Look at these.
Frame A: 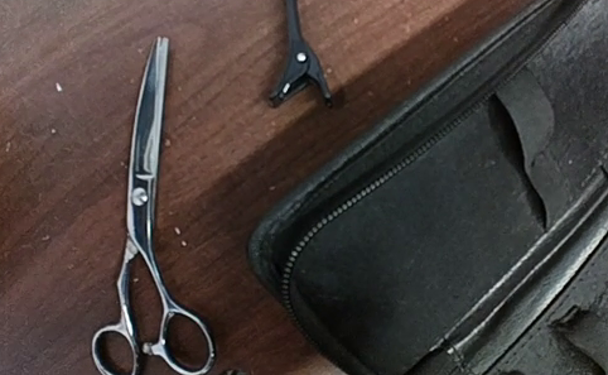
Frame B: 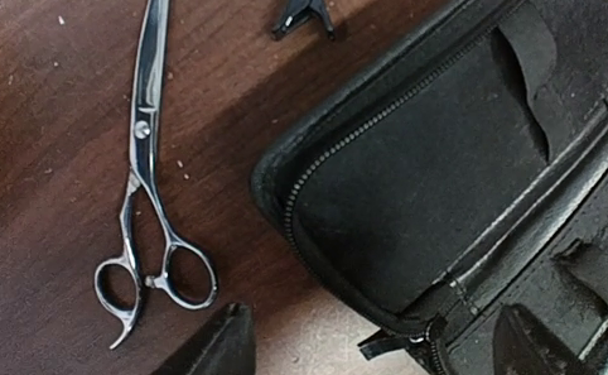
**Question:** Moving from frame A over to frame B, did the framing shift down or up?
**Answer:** down

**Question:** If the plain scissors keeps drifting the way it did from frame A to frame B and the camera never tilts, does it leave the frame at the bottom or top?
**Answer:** top

